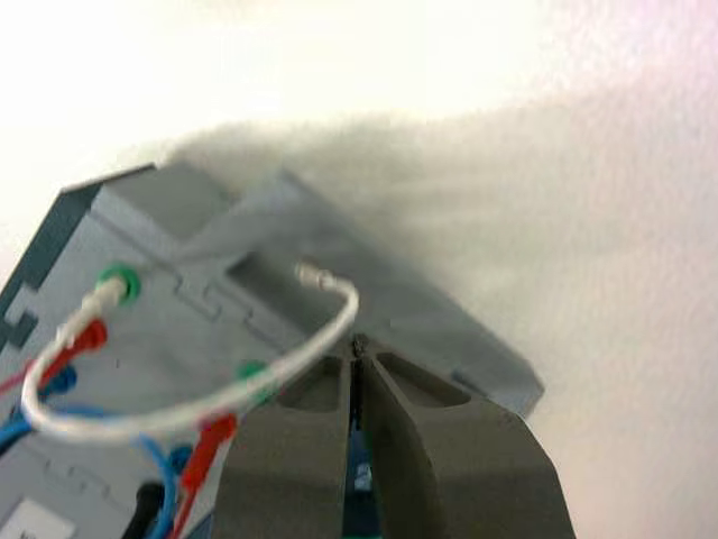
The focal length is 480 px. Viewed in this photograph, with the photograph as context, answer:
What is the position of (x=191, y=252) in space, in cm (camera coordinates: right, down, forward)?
(-5.5, -0.6, 15.2)

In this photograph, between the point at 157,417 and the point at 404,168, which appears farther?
the point at 404,168

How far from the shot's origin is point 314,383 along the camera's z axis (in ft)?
0.329

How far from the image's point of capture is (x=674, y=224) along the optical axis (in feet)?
0.785

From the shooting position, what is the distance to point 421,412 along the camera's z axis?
87 millimetres

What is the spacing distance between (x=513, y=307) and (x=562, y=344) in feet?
0.115

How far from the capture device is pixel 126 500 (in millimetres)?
185

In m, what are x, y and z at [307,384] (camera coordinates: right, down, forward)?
(-0.011, 0.024, 0.100)

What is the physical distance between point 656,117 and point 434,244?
0.371ft

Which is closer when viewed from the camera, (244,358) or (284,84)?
(244,358)

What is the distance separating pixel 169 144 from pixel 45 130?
6.3cm

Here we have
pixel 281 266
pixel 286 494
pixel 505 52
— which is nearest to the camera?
pixel 286 494

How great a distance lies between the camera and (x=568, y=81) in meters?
0.218

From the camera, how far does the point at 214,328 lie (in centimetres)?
16.0

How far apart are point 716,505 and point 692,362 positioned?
101 mm

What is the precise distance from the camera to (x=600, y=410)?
274 millimetres

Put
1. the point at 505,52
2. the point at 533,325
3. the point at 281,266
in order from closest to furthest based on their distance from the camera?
1. the point at 281,266
2. the point at 505,52
3. the point at 533,325

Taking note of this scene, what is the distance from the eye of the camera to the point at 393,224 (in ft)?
0.781

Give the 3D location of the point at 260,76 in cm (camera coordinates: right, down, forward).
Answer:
(-4.5, -8.8, 21.5)

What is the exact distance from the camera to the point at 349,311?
0.505 ft

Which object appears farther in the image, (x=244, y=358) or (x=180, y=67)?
(x=180, y=67)

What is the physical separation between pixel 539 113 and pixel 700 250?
0.107 m

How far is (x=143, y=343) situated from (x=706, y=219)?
0.257 meters
